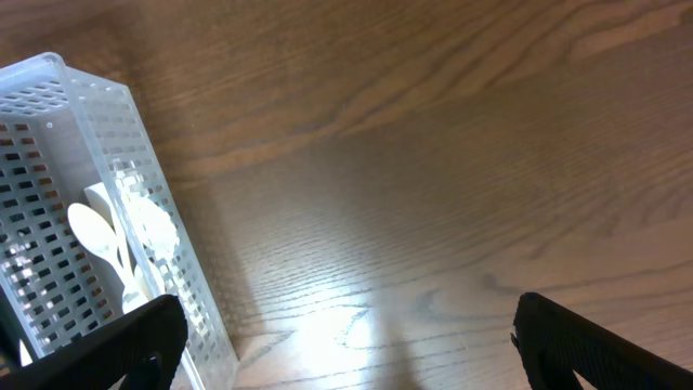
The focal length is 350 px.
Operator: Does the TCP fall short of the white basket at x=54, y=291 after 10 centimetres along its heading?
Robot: yes
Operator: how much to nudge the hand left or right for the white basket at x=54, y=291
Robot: 26.6 centimetres left
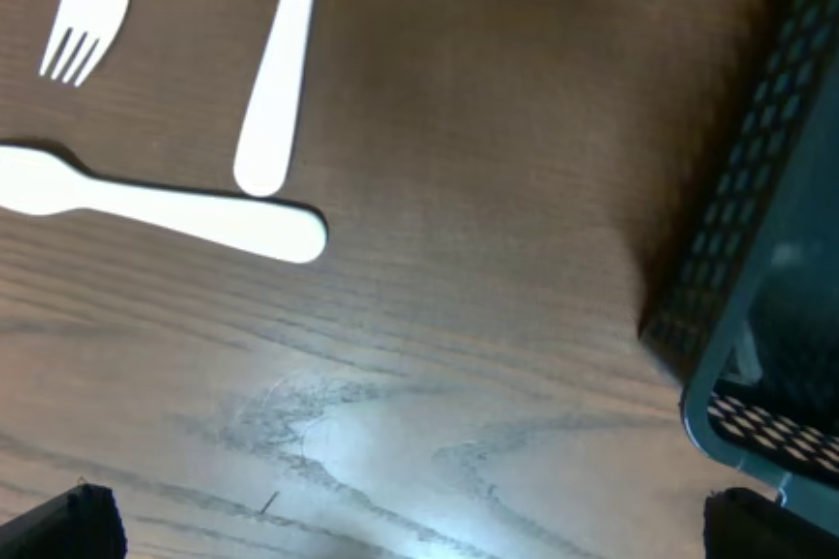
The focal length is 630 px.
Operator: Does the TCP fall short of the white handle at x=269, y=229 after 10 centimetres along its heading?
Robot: yes
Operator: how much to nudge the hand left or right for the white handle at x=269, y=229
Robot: 5.7 centimetres left
